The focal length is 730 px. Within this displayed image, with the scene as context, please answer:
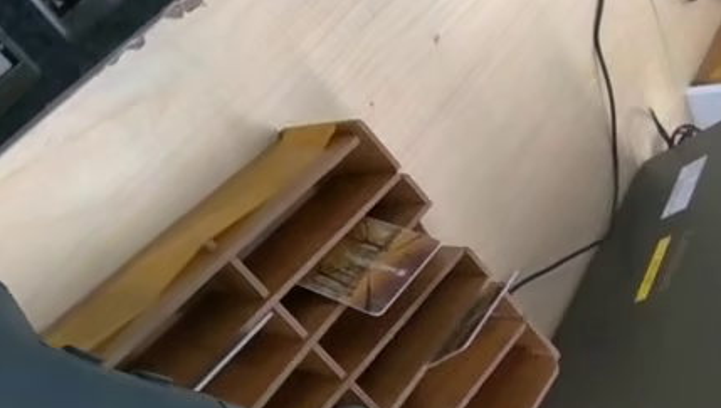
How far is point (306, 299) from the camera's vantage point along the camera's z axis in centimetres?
33.8

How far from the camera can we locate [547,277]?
0.580m

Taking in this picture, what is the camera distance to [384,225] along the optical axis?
34.9 centimetres

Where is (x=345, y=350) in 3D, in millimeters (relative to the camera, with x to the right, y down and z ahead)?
(-6, 68, 332)

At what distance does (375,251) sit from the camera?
34.1 cm

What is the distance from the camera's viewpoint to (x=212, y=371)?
0.960 feet

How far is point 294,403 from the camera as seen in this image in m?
0.314

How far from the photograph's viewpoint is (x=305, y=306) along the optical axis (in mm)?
335

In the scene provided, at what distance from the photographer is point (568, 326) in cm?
59.5

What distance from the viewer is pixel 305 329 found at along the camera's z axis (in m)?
0.315
